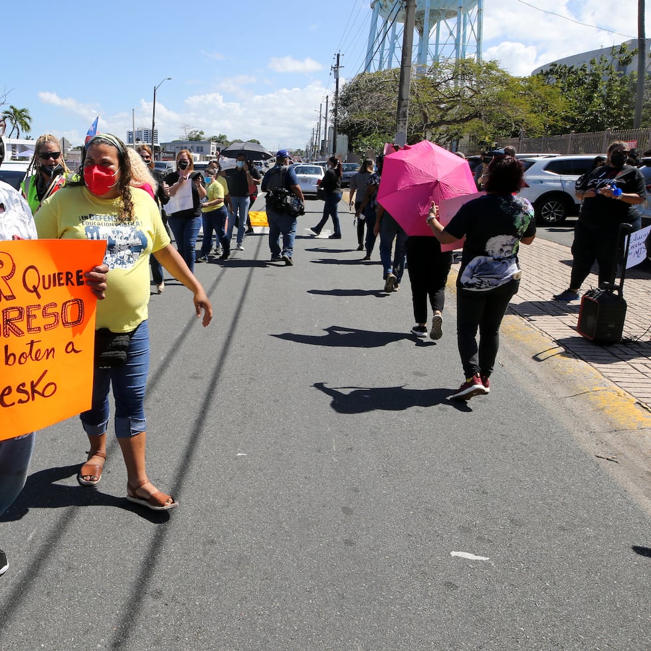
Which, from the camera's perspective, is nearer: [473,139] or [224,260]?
[224,260]

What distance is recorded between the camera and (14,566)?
291 centimetres

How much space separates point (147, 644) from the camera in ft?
8.11

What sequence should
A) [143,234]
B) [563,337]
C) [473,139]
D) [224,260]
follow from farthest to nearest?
[473,139]
[224,260]
[563,337]
[143,234]

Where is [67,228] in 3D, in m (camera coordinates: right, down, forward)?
(-1.16, -0.43, 3.04)

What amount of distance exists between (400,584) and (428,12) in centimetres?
5905

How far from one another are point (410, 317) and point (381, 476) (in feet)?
14.1

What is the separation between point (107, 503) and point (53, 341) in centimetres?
115

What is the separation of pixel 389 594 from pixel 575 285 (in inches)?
266

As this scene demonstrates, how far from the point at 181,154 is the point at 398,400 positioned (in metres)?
5.69

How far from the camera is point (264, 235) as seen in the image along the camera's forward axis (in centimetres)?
1638

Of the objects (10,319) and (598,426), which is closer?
(10,319)

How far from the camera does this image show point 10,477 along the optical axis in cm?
268

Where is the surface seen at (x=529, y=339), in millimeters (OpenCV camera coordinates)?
(2122, 149, 7047)

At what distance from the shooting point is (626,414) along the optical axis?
4941 millimetres

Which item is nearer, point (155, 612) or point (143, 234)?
point (155, 612)

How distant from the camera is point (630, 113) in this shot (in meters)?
37.9

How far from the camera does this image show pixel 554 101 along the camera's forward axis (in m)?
36.6

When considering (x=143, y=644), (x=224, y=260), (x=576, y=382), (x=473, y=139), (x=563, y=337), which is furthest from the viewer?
(x=473, y=139)

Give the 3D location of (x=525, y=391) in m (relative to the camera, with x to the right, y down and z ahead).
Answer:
(1.64, 0.54, 5.54)

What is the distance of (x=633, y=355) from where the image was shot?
6414mm

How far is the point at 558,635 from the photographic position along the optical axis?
8.56ft

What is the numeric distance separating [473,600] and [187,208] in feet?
23.1
